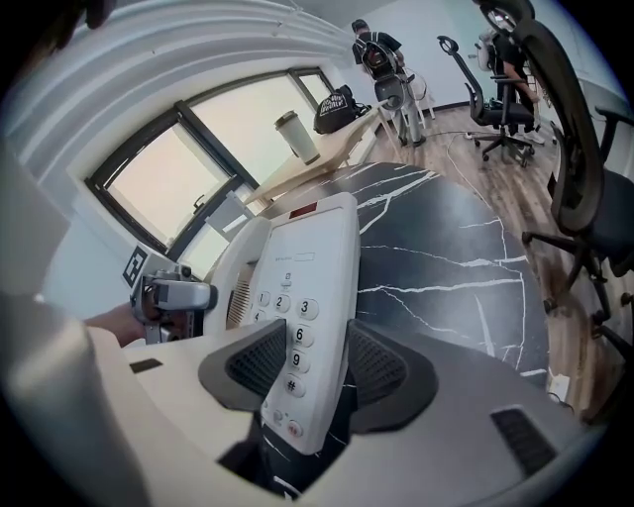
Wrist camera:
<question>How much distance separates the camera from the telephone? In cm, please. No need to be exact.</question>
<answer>11 cm</answer>
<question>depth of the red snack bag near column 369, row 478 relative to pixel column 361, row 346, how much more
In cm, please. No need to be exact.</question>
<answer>no red snack bag in view</answer>
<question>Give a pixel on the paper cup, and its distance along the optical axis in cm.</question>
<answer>column 296, row 137, 43 cm</answer>
